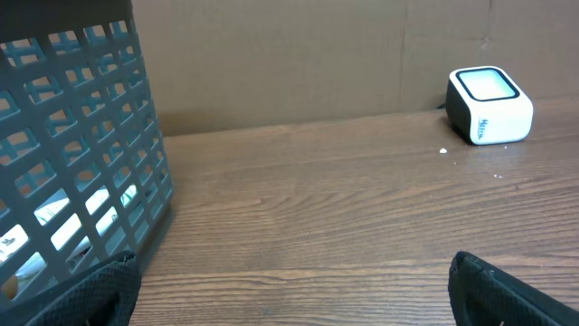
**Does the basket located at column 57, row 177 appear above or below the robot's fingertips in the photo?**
above

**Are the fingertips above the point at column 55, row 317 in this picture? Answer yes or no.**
yes

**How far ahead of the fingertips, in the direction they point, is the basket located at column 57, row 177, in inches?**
4.2 in

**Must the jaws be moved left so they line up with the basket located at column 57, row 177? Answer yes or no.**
yes

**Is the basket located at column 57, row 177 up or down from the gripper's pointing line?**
down

